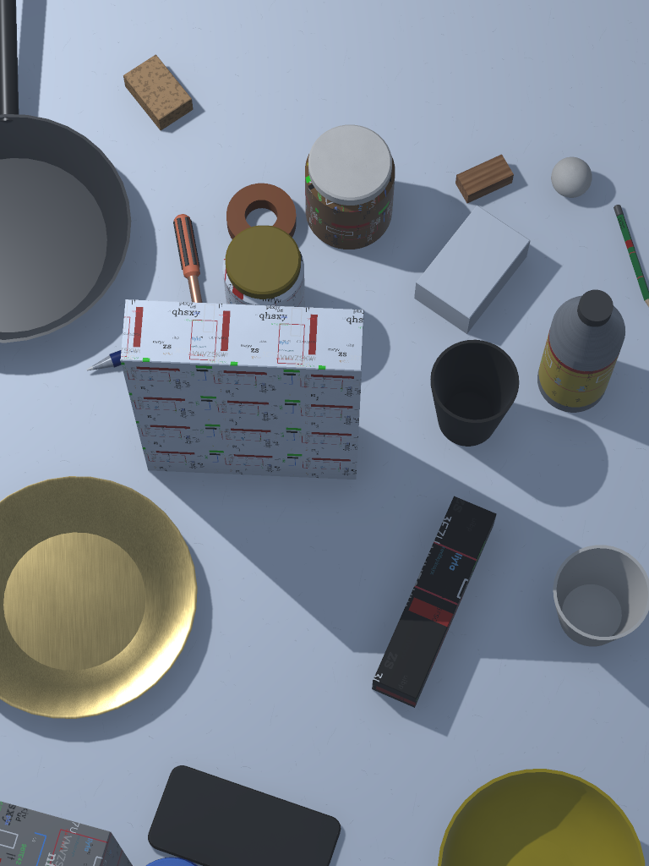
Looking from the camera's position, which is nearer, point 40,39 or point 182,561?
point 182,561

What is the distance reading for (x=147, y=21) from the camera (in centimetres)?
211.2

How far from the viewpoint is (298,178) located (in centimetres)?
205.5

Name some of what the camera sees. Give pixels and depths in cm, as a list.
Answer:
- cup (472, 390): 197.2 cm

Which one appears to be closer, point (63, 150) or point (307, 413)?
point (307, 413)

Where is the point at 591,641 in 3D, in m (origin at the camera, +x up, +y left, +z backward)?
(-0.185, -0.238, -1.846)

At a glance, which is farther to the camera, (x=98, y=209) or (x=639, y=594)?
(x=98, y=209)

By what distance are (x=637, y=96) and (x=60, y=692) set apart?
0.822 metres

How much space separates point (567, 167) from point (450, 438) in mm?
294

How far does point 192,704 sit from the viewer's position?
1882 mm

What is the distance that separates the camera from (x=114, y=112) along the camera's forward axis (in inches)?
81.82

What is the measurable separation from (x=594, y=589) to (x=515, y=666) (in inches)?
4.07

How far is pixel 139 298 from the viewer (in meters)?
2.012

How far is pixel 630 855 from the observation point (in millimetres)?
1798

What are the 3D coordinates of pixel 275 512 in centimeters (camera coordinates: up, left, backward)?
(-7.4, 4.6, -194.1)

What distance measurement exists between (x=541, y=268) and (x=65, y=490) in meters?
0.508

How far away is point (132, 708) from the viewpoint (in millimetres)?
1880

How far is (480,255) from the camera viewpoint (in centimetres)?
198.4
